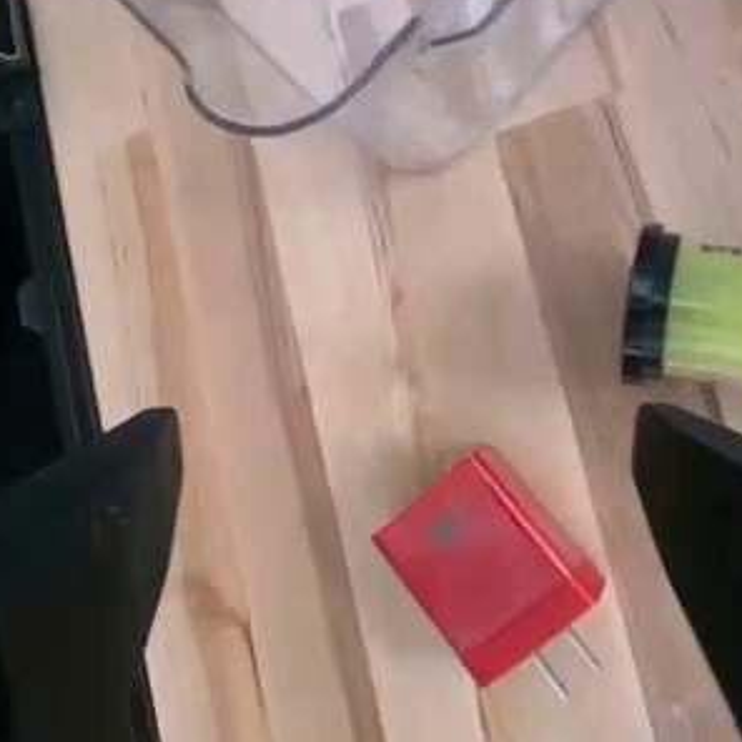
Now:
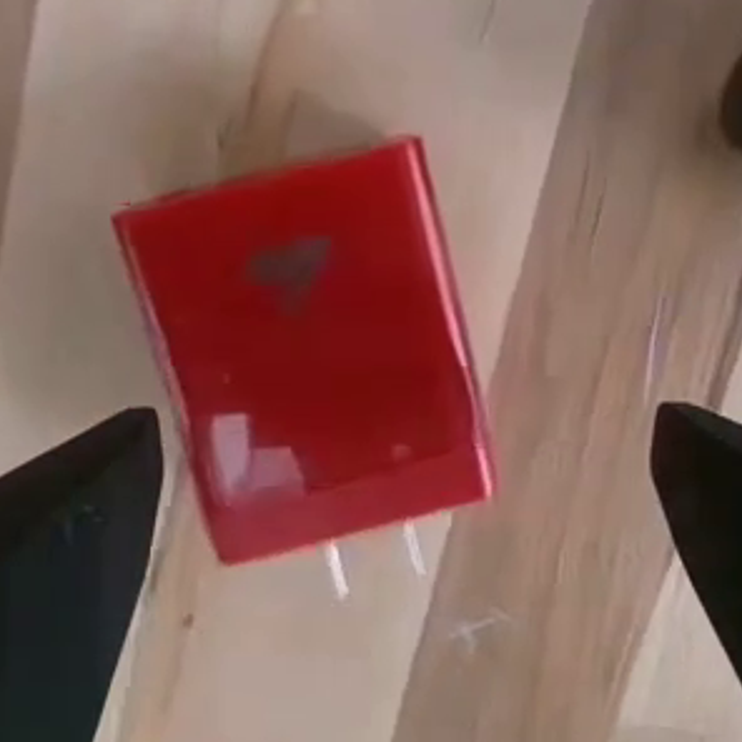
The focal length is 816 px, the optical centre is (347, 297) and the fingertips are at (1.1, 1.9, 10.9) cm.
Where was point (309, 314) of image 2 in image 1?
[459, 549]
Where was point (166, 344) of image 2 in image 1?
[408, 585]
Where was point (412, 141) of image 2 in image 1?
[484, 447]
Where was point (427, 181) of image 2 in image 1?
[499, 462]
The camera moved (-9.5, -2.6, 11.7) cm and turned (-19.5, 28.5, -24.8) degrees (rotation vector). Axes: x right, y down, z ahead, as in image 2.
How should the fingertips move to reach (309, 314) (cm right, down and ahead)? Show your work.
In image 1: (459, 549)
Lens distortion: small
Without the rotation = (459, 549) rotated by (19.5, -28.5, 24.8) degrees = (-10, 207)
Disparity in x = -10 - 309 = -319 px
Pixels from centre = -10 - 347 = -357 px
Depth = (focal length · move right - pixels from centre · move ahead) / disparity = (816 · (-9.5) - (-357) · 11.7) / (-319) = (-7752 - (-4176.9)) / (-319) = -3575.1 / (-319) = 11.2 cm
Right of the camera = (x - centre x) · depth / focal length = (309 - 347) · 11.2 / 816 = -0.5 cm
Down from the camera = (y - centre y) · depth / focal length = (314 - 297) · 11.2 / 816 = 0.2 cm
From the fingertips = (right, down, depth) - fingertips = (-0.5, 0.2, 11.2) - (1.1, 1.9, 10.9) = (-1.6, -1.7, 0.3) cm
Between the fingers? maybe
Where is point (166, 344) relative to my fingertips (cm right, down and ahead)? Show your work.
In image 1: (408, 585)
Lens distortion: small
Without the rotation = (408, 585) rotated by (19.5, -28.5, 24.8) degrees = (-80, 221)
Disparity in x = -80 - 166 = -246 px
Pixels from centre = -80 - 347 = -427 px
Depth = (focal length · move right - pixels from centre · move ahead) / disparity = (816 · (-9.5) - (-427) · 11.7) / (-246) = (-7752 - (-4995.9)) / (-246) = -2756.1 / (-246) = 11.2 cm
Right of the camera = (x - centre x) · depth / focal length = (166 - 347) · 11.2 / 816 = -2.5 cm
Down from the camera = (y - centre y) · depth / focal length = (344 - 297) · 11.2 / 816 = 0.6 cm
From the fingertips = (right, down, depth) - fingertips = (-2.5, 0.6, 11.2) - (1.1, 1.9, 10.9) = (-3.6, -1.3, 0.3) cm
Between the fingers? maybe
